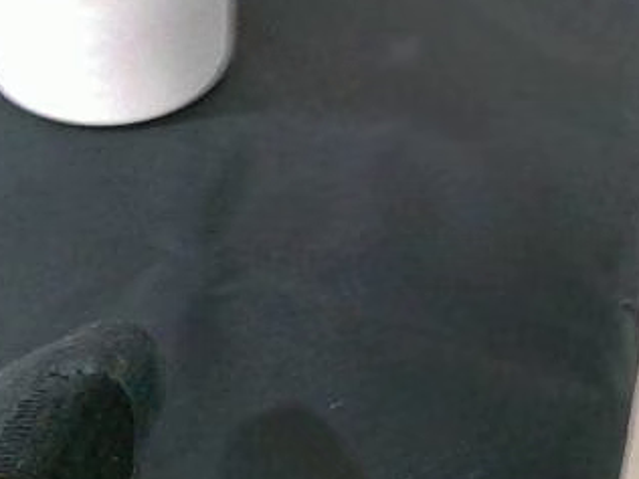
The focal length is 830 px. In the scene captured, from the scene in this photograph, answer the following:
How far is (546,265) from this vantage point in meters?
0.18

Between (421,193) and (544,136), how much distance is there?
0.04 m

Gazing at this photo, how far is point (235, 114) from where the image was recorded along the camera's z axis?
8.01 inches

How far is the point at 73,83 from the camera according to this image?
19.0 cm

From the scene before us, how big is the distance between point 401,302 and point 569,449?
45 millimetres

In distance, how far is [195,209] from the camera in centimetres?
18.6

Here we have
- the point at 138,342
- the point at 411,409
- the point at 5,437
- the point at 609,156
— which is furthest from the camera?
the point at 609,156

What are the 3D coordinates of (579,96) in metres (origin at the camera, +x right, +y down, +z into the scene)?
(0.070, -0.039, 0.218)

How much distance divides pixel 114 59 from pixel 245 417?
8.6 centimetres

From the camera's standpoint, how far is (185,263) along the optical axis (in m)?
0.18

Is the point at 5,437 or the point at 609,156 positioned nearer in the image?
the point at 5,437

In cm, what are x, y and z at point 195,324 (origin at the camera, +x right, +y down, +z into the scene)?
(-2.5, 1.7, 16.8)

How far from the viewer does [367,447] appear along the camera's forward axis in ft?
0.51

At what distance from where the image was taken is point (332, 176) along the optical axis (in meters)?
0.19

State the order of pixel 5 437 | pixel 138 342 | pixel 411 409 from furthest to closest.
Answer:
pixel 411 409 → pixel 138 342 → pixel 5 437

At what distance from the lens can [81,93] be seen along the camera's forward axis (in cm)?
19.3

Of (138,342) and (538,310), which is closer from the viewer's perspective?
(138,342)

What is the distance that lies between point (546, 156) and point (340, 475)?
3.89 inches

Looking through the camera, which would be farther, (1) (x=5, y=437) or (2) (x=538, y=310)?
(2) (x=538, y=310)

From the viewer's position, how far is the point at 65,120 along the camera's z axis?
19.8cm

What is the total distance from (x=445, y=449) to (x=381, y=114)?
8.9 cm

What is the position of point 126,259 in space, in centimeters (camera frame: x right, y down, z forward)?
(-4.1, 0.4, 17.6)

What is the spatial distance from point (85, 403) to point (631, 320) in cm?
13.3
